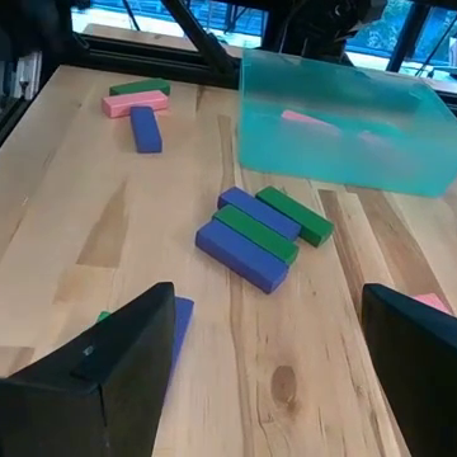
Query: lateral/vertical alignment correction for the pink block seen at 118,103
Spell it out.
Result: Left: six inches, then up: one inch
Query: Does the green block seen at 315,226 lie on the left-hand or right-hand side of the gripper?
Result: Right
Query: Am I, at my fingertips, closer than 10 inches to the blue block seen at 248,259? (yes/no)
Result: Yes
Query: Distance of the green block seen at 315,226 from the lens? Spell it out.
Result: Fourteen inches
